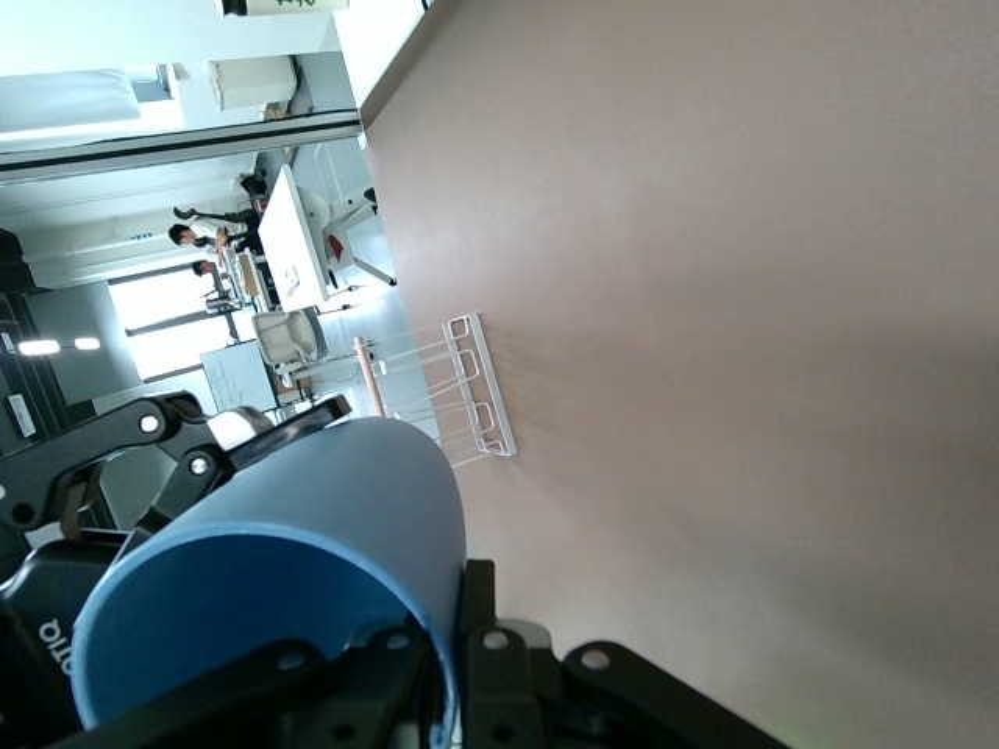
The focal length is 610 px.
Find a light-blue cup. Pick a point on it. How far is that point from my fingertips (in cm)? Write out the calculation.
Where the fingertips would meet: pixel (463, 596), depth ≈ 16.4 cm
Light-blue cup: pixel (334, 539), depth ≈ 10.7 cm
Ahead = object depth - fingertip depth = 10.7 - 16.4 = -5.7 cm
Right of the fingertips ≈ -1.9 cm
Down from the fingertips ≈ -3.1 cm
Total distance = sqrt(ahead^2 + right^2 + down^2) = sqrt((-5.7)^2 + (-1.9)^2 + (-3.1)^2) = 6.8 cm
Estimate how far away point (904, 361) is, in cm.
36.1
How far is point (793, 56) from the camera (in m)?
0.366
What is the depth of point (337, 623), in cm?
17.3
